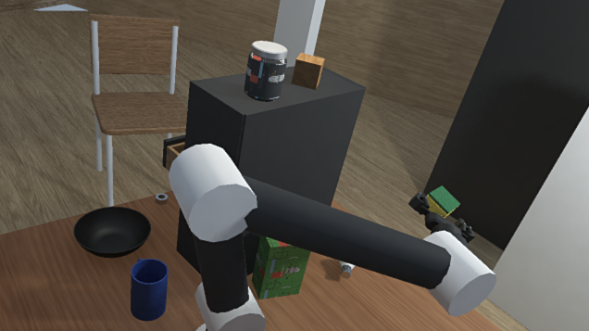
distance camera to pixel (325, 198): 48.1 inches
distance camera to the sponge @ (442, 201): 38.2 inches
distance camera to the box @ (278, 269): 40.4 inches
distance camera to the jar @ (265, 70): 34.1 inches
distance camera to the mug @ (148, 294): 35.6 inches
